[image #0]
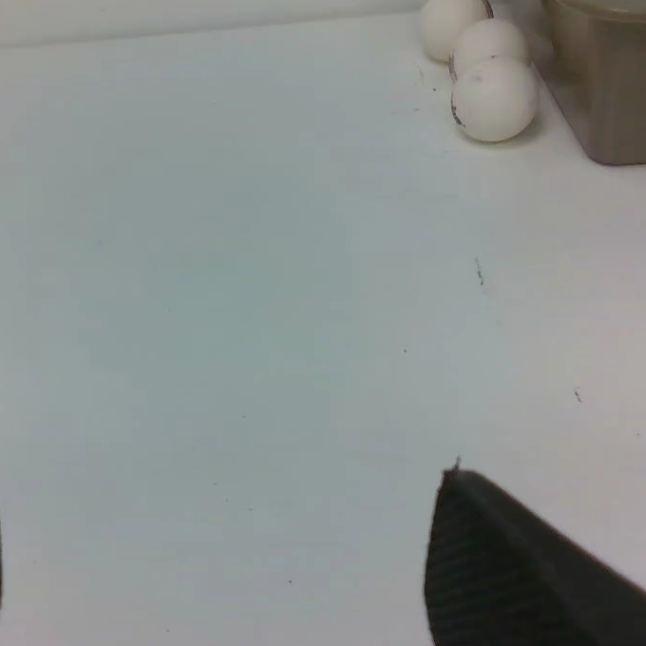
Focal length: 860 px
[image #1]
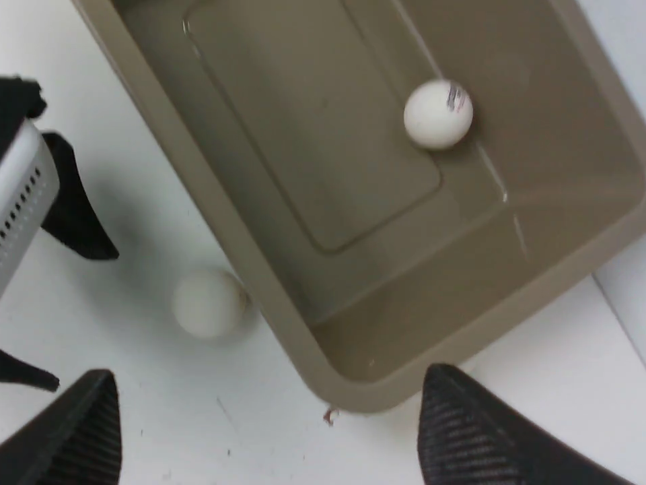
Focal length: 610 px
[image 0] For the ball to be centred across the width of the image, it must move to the left.
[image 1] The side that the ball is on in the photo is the right.
